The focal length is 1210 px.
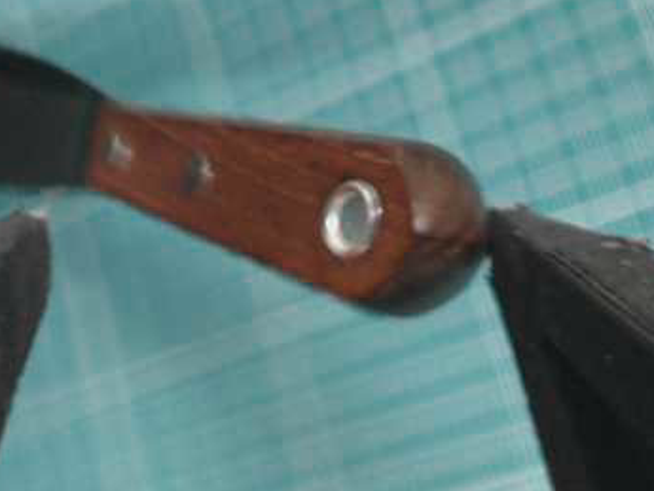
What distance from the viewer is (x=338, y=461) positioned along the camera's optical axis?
28.1 centimetres

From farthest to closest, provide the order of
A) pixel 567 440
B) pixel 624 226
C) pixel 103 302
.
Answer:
pixel 103 302 > pixel 624 226 > pixel 567 440

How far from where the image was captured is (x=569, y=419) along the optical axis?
0.422 ft

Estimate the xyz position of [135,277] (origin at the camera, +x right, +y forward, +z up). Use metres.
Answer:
(-0.049, 0.307, -0.008)

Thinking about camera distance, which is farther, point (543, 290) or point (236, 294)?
point (236, 294)

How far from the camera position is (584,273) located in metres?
0.114

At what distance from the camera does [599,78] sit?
0.259 m

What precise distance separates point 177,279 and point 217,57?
0.186 ft

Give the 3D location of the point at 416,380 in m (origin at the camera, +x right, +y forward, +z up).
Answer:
(0.020, 0.274, -0.030)

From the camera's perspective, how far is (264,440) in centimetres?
29.0

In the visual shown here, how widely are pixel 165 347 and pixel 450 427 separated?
0.076 meters

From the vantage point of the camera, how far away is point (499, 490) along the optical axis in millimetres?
265

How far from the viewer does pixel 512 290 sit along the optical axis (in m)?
0.140

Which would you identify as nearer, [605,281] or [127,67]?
[605,281]

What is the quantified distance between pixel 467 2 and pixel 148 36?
0.087 meters

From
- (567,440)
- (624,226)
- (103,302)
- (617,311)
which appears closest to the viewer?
(617,311)

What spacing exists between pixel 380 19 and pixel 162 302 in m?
0.089

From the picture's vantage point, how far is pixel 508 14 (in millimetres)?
269

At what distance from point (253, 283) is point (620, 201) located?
0.294ft

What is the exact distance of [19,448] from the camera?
0.320 metres

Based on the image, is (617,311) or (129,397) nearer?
(617,311)

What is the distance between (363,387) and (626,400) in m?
0.179

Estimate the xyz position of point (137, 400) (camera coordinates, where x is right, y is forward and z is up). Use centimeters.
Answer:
(-4.8, 30.6, -3.9)
